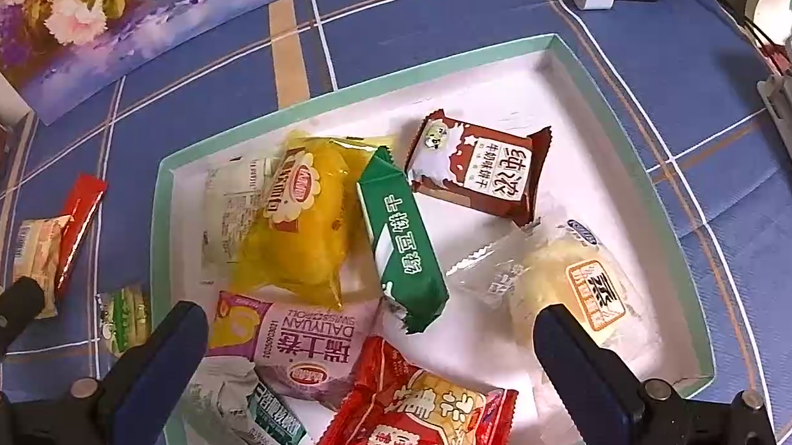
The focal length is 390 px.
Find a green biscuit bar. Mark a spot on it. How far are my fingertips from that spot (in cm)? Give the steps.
Where the fingertips would meet: at (370, 297), depth ≈ 12.9 cm
Green biscuit bar: at (403, 244), depth ≈ 17.6 cm
Ahead = object depth - fingertip depth = 17.6 - 12.9 = 4.7 cm
Right of the fingertips ≈ 1.5 cm
Down from the fingertips ≈ -1.1 cm
Distance = √(ahead² + right² + down²) = √(4.7² + 1.5² + (-1.1)²) = 5.1 cm
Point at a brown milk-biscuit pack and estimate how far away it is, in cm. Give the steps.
Pixel: (479, 171)
Opposite edges: (408, 150), (540, 178)
Size in pixels = √((540 - 408)² + (178 - 150)²) = 135 px
Actual size ≈ 7.5 cm
Distance from the camera = focal length · actual size / size in pixels = 390 · 7.5 / 135 = 21.7 cm
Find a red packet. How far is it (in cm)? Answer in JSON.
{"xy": [419, 429], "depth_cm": 12.5}
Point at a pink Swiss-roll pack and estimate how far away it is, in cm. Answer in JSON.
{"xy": [297, 346], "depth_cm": 17.2}
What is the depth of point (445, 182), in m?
0.206
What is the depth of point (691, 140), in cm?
20.1
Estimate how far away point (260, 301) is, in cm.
19.4
